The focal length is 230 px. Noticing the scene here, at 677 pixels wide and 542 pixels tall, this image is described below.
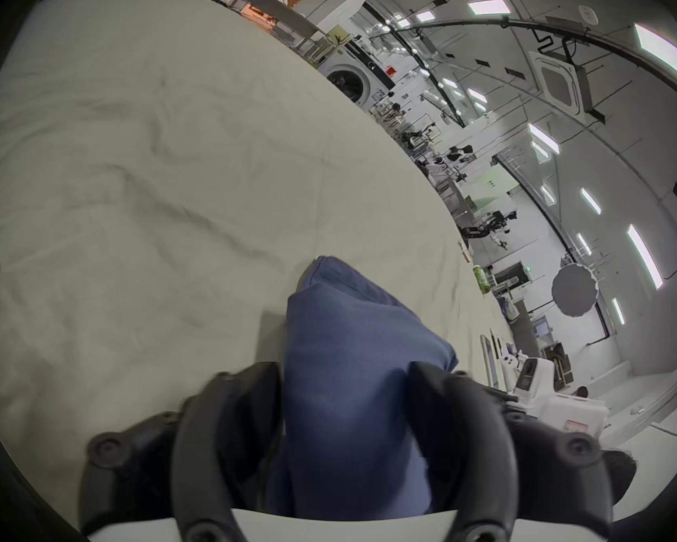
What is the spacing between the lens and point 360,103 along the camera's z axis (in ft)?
5.50

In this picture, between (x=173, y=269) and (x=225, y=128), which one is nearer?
(x=173, y=269)

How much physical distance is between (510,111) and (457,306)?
8.10 m

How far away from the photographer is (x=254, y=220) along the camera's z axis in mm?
156

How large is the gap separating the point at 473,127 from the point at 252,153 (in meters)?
8.14

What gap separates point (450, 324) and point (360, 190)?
27.5cm

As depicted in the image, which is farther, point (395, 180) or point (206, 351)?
point (395, 180)

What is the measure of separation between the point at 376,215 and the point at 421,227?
0.23 meters

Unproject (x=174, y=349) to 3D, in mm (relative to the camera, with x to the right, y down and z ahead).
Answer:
(-78, 37, 86)

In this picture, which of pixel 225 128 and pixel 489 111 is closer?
pixel 225 128

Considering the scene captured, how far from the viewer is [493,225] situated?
12.444ft

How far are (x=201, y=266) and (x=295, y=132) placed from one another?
23.9 cm

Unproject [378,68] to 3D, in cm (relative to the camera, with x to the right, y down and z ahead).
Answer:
(32.4, -168.9, 139.2)

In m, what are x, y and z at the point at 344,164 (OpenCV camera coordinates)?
(0.008, -0.166, 0.332)

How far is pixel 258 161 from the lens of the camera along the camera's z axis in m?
0.19

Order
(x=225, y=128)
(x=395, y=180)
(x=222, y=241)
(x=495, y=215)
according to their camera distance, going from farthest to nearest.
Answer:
1. (x=495, y=215)
2. (x=395, y=180)
3. (x=225, y=128)
4. (x=222, y=241)

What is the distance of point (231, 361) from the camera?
10.5 centimetres

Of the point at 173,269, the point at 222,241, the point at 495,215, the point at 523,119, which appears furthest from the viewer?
the point at 523,119

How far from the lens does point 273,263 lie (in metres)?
0.15

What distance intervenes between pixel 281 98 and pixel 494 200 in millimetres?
5743

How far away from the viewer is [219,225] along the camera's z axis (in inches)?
5.24

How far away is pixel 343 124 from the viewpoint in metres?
0.46

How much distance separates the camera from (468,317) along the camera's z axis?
1.598 ft
